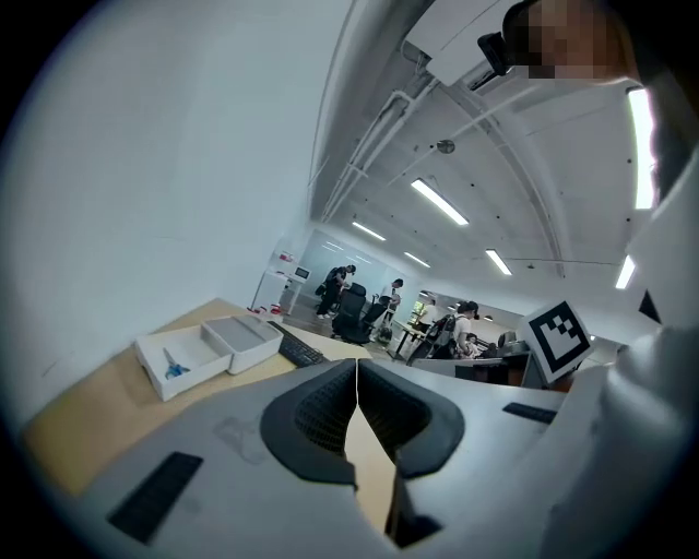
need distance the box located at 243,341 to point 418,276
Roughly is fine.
5.9 m
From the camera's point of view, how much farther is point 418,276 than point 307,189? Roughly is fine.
3.5 m
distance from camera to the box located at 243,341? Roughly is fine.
0.5 m
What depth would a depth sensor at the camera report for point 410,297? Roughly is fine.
5.6 m
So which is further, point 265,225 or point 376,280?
point 376,280
